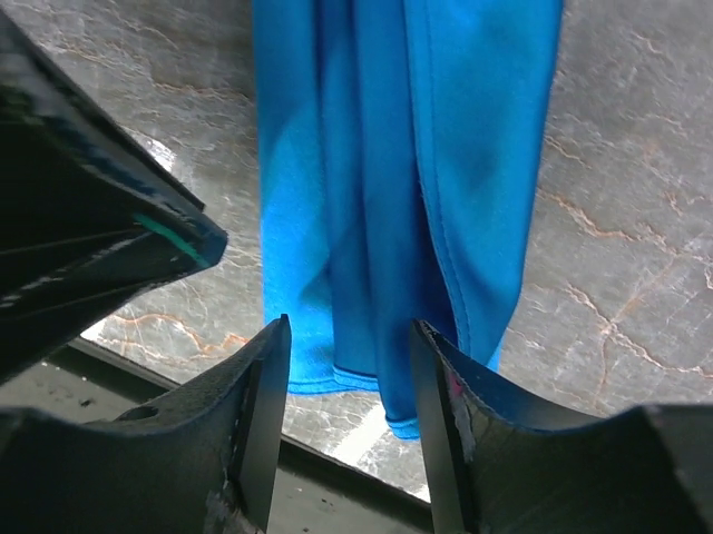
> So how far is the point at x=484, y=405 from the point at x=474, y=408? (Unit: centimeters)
approx. 0.3 cm
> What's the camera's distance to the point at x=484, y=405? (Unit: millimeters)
approx. 77 mm
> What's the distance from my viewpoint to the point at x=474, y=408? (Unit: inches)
approx. 3.0 in
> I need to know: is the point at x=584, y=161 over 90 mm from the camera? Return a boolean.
true
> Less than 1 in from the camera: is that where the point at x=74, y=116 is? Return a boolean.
false
